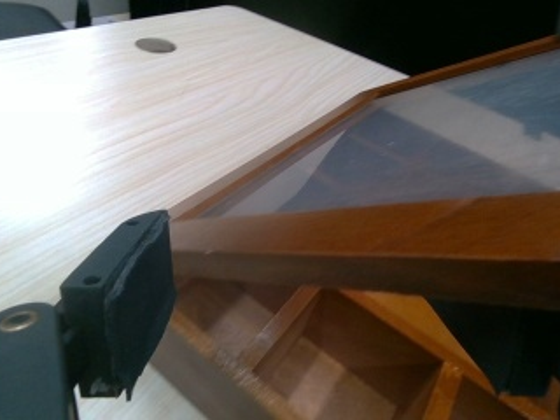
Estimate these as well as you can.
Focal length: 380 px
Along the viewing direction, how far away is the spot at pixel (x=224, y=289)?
21.5 cm
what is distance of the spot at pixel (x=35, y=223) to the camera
22.5 cm
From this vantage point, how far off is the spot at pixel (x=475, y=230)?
6.7 cm
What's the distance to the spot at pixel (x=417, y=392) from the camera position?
16.9 cm
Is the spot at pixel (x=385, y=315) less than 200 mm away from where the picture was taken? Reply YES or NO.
YES
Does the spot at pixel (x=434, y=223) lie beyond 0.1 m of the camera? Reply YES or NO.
NO
